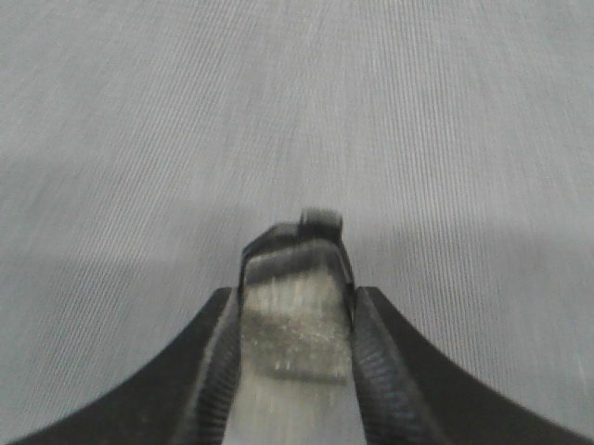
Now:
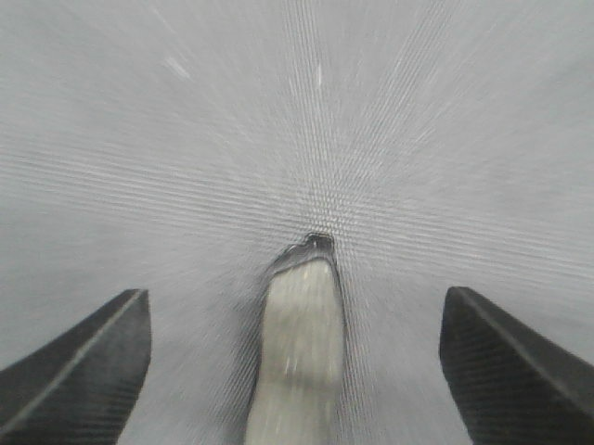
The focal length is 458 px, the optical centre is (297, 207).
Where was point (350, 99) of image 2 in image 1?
out of view
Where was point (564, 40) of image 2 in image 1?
out of view
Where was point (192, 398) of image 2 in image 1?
[191, 293]
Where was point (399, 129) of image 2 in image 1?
out of view
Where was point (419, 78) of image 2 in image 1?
out of view
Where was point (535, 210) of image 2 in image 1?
out of view
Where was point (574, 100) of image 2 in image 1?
out of view
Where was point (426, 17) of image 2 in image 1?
out of view
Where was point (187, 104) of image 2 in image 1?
out of view
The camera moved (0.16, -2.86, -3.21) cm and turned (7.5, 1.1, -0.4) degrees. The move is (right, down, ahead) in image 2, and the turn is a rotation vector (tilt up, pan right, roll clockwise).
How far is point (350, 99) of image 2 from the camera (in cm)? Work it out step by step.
Same point in image 1: out of view, so can't triangulate
Depth ≈ 19.3 cm
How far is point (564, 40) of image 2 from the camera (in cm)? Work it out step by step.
Same point in image 1: out of view, so can't triangulate
Depth ≈ 18.8 cm
